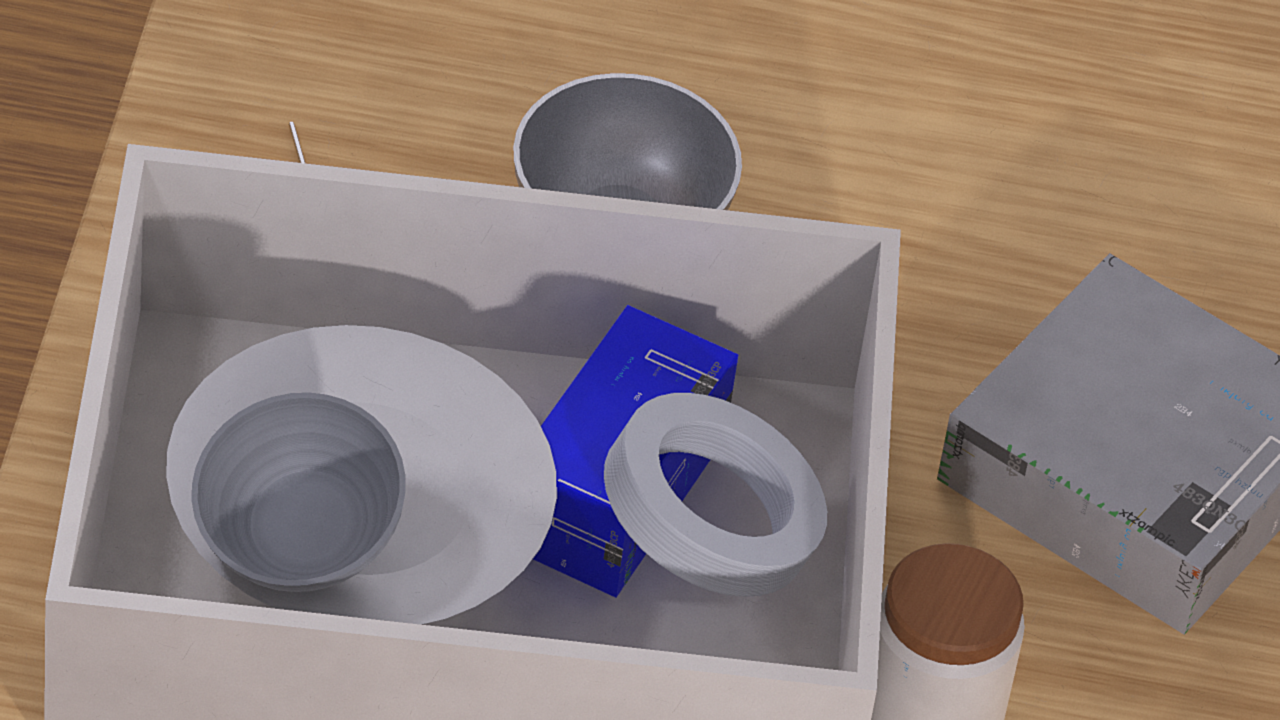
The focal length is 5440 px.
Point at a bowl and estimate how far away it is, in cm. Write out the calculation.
Location: (299, 491)
Edges: (226, 565), (373, 417)
Span in the image = √((373 - 226)² + (565 - 417)²) = 209 px
True span ≈ 10.3 cm
Distance = focal length · true span / span in the image = 5440 · 10.3 / 209 = 268.1 cm
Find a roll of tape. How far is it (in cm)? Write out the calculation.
Location: (694, 536)
Edges: (621, 432), (809, 557)
Span in the image = √((809 - 621)² + (557 - 432)²) = 226 px
True span ≈ 11.2 cm
Distance = focal length · true span / span in the image = 5440 · 11.2 / 226 = 269.6 cm
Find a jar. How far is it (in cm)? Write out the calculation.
Location: (948, 636)
Edges: (880, 629), (1021, 640)
Span in the image = √((1021 - 880)² + (640 - 629)²) = 141 px
True span ≈ 7.0 cm
Distance = focal length · true span / span in the image = 5440 · 7.0 / 141 = 270.1 cm
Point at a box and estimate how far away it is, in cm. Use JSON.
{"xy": [1130, 442], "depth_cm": 280.8}
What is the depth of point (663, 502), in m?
2.679
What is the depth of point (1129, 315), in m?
2.865
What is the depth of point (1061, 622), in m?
2.796
